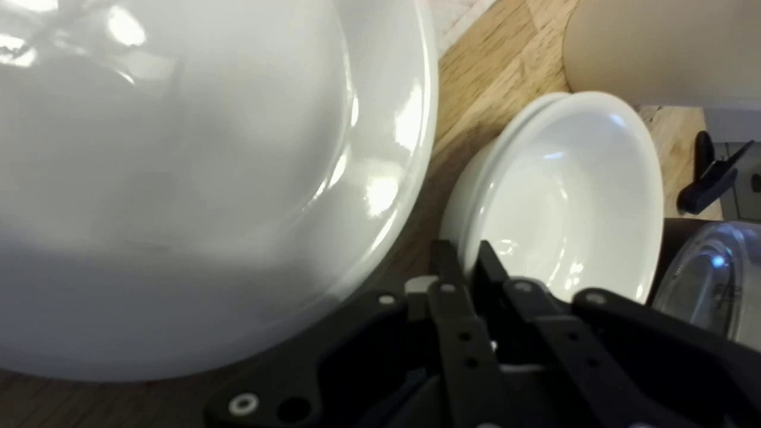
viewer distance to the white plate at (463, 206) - 6.4 inches.
